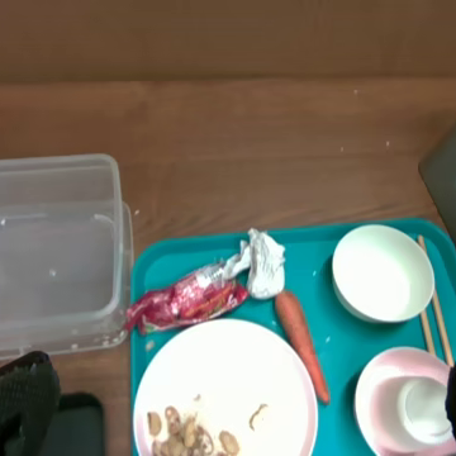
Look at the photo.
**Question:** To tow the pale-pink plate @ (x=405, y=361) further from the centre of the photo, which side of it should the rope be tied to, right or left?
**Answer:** right

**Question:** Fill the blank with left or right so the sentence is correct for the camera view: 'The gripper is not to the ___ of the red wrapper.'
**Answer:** left

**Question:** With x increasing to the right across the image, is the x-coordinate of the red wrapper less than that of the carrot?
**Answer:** yes

